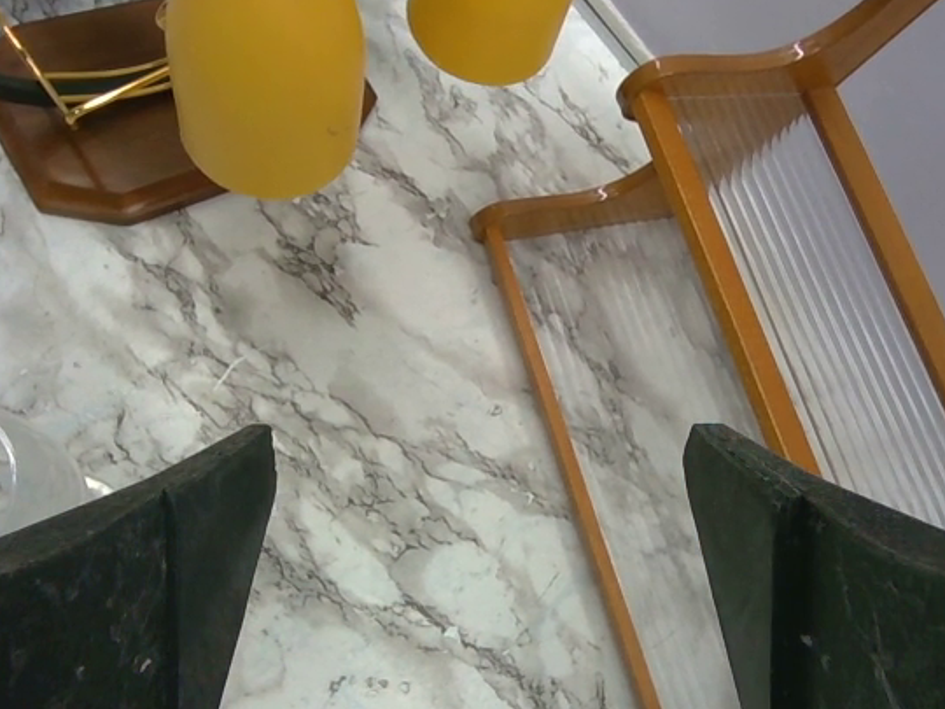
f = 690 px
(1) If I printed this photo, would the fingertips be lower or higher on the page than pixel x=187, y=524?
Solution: Higher
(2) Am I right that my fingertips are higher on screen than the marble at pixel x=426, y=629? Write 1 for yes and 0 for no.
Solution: 1
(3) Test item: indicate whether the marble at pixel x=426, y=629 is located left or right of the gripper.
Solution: Left
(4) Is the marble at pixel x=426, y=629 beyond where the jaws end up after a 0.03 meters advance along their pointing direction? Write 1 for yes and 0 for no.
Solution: 1
